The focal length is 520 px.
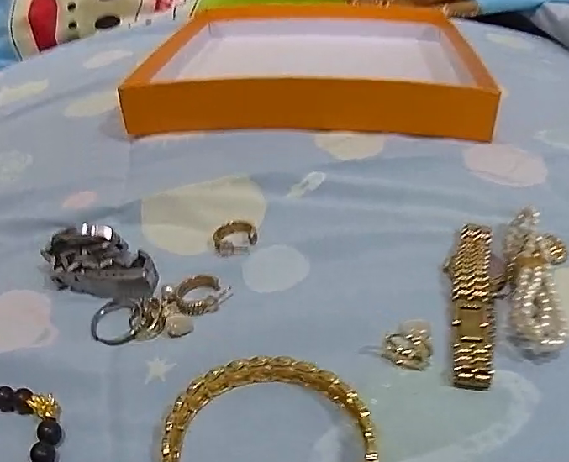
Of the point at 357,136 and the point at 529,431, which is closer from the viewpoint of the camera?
the point at 529,431

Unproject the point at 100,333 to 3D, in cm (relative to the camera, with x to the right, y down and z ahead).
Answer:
(-6.5, 3.4, 17.2)

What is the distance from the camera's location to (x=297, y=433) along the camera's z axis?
137mm

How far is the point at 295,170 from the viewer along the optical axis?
9.62 inches

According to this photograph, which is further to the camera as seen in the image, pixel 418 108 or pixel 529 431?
pixel 418 108

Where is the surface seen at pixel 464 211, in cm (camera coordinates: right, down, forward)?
(7.7, -1.0, 21.6)

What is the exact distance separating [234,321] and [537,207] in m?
0.146

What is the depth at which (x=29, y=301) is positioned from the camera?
0.620 feet

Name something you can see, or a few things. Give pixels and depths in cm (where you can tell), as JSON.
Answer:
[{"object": "gold bangle", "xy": [271, 450]}, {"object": "orange box", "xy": [309, 93], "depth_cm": 26.8}]

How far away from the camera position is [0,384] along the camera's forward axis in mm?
156

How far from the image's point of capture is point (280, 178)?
0.239 m

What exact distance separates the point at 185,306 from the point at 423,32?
352mm

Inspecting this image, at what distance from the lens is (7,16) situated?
1.547 feet

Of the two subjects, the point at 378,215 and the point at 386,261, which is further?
the point at 378,215

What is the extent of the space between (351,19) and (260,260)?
0.312 meters

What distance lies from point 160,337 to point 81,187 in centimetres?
12.1

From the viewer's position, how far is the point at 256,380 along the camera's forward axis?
152mm

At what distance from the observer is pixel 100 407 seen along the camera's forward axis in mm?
147
